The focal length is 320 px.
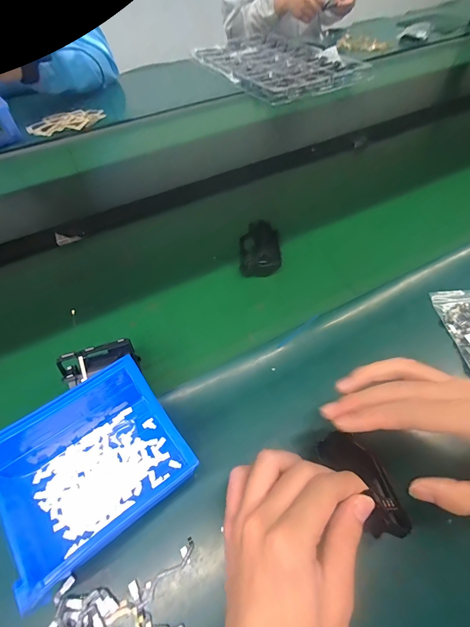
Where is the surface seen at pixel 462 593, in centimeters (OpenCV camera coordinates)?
(19.9, 24.5, 27.9)

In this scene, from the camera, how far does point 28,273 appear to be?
457 millimetres

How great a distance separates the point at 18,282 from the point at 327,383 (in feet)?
1.419

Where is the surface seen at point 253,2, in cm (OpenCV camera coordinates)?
(6.2, -101.3, 103.7)

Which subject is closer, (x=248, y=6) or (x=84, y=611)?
(x=84, y=611)

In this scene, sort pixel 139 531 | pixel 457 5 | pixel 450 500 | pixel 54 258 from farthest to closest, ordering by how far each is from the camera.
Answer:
pixel 457 5, pixel 54 258, pixel 139 531, pixel 450 500

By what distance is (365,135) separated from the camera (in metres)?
0.614

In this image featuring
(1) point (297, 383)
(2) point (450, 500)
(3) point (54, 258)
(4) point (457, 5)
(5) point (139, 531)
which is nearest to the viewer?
(2) point (450, 500)

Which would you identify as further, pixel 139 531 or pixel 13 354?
pixel 13 354

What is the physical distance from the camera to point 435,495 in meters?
0.218

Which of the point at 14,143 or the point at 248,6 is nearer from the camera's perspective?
the point at 14,143

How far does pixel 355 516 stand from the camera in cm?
20.0

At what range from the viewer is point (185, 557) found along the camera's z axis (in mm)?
248

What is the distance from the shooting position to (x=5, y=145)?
2.209ft

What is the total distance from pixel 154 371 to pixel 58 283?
24.3 cm

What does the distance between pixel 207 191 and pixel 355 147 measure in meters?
0.306

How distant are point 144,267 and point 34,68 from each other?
54.9cm

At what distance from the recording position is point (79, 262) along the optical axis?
0.502 meters

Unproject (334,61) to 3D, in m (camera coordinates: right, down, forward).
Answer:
(0.258, -0.653, 0.827)

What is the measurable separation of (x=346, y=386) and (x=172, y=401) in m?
0.160

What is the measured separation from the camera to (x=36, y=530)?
243 millimetres

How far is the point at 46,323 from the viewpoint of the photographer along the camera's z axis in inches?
17.86

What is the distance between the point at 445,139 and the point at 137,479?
42.93 inches
